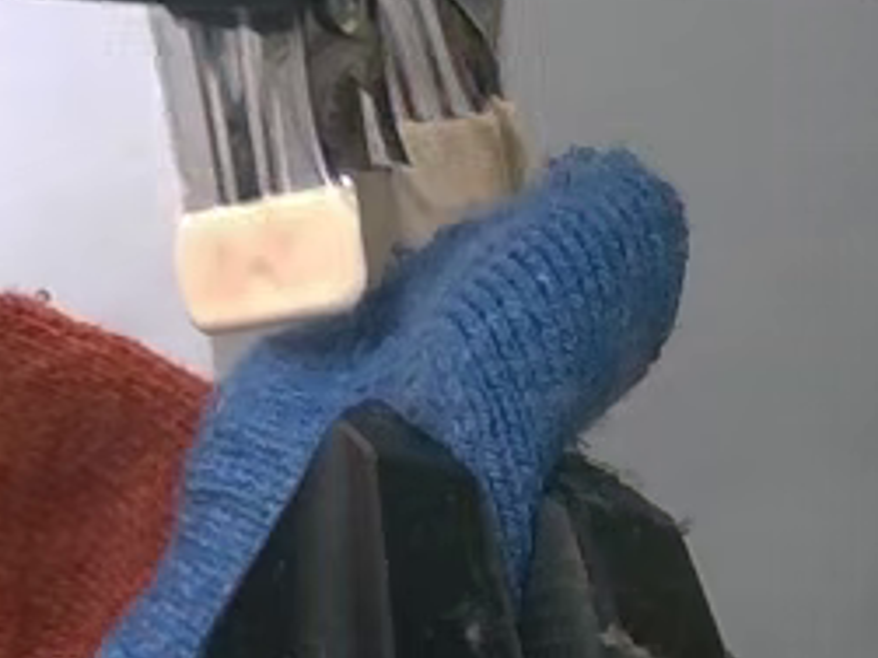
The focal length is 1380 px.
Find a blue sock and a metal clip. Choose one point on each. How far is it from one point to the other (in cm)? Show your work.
Blue sock: at (508, 337), depth ≈ 9.4 cm
Metal clip: at (344, 131), depth ≈ 12.1 cm
Offset in the image plane ≈ 2.2 cm
Depth offset = 12.1 - 9.4 = 2.7 cm
Distance = √(offset in the image plane² + depth offset²) = √(2.2² + 2.7²) = 3.5 cm
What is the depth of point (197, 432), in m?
0.117
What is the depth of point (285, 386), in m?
0.110
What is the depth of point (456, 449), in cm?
8.7
